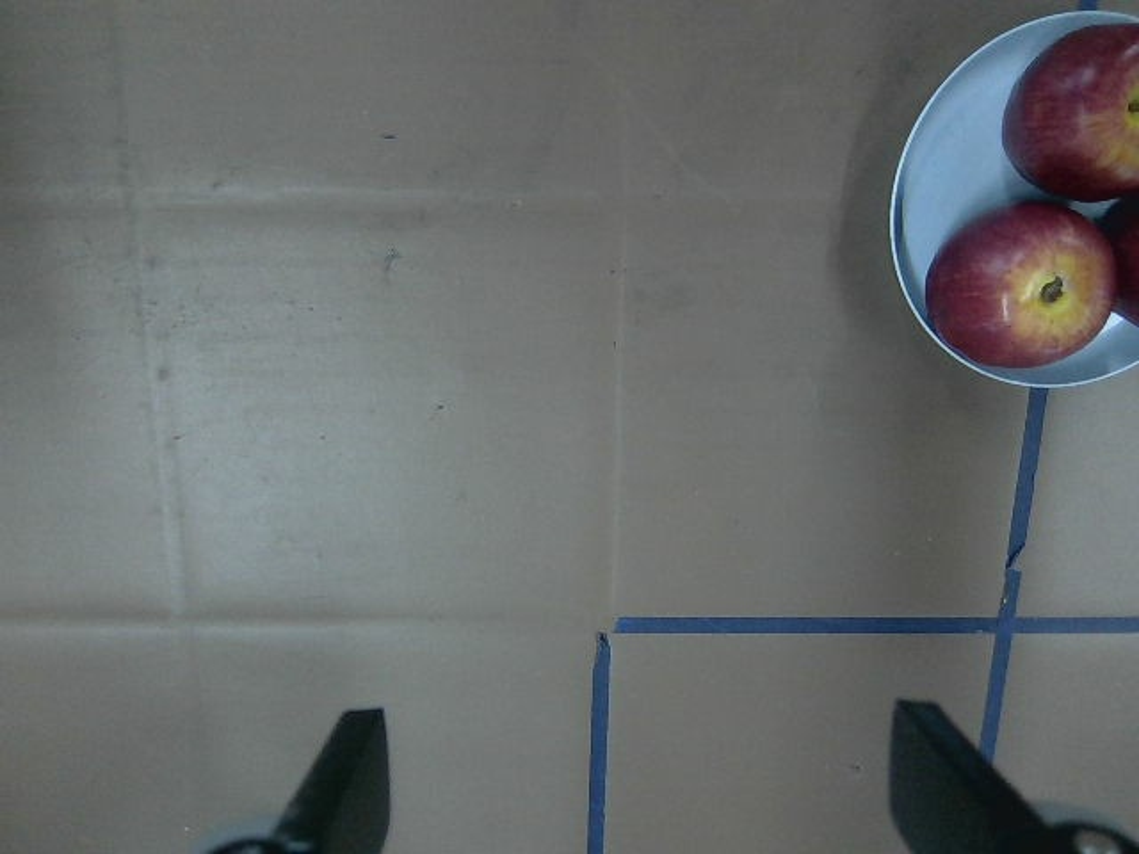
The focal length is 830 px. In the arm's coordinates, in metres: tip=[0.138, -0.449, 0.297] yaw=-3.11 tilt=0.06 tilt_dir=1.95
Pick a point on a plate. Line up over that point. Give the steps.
Plate: pixel (954, 177)
Where the gripper would land: (588, 449)
Error right in the picture ≈ 0.191 m
Error up in the picture ≈ 0.140 m
Picture right, in the arm's axes = (cos(yaw), sin(yaw)) = (cos(-3.11), sin(-3.11)) = (-1.000, -0.032)
Picture up, in the arm's axes = (-sin(yaw), cos(yaw)) = (0.032, -1.000)
Move = error right × picture right + error up × picture up = 0.191 × (-1.000, -0.032) + 0.140 × (0.032, -1.000) = (-0.187, -0.146) m
New position = tip + move = (0.138, -0.449) + (-0.187, -0.146) = (-0.049, -0.595) m
Length of the move = √((-0.187)² + (-0.146)²) = 0.237 m
Lined up to begin with (within 0.02 m)? 0.237 ≥ 0.02, so no
